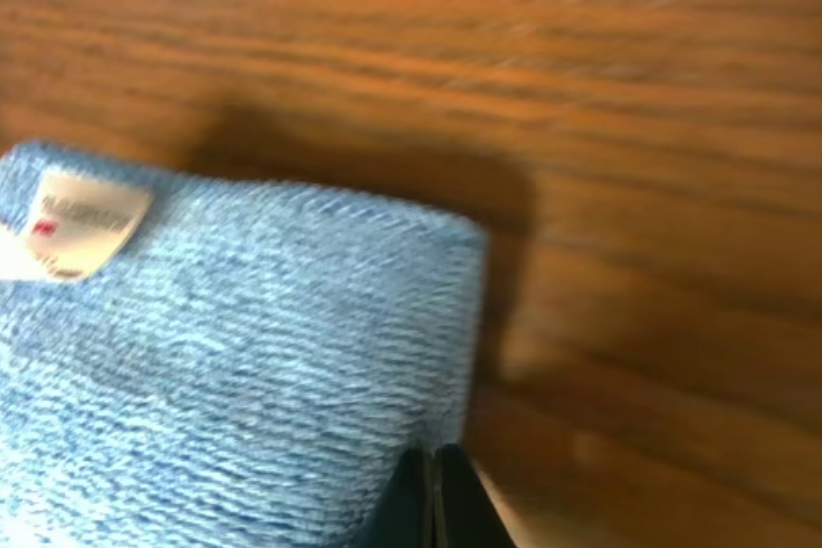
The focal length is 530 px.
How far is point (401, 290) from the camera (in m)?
0.090
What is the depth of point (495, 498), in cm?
10.7
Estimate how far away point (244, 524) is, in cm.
8.0
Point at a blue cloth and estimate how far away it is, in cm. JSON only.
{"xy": [172, 409], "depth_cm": 8.6}
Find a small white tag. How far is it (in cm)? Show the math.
Pixel: (89, 211)
Endpoints: (64, 281), (99, 180)
Apparent size = √((99 - 64)² + (281 - 180)²) = 107 px
True size ≈ 2.0 cm
Depth = focal length × true size / apparent size = 530 × 2.0 / 107 = 9.9 cm
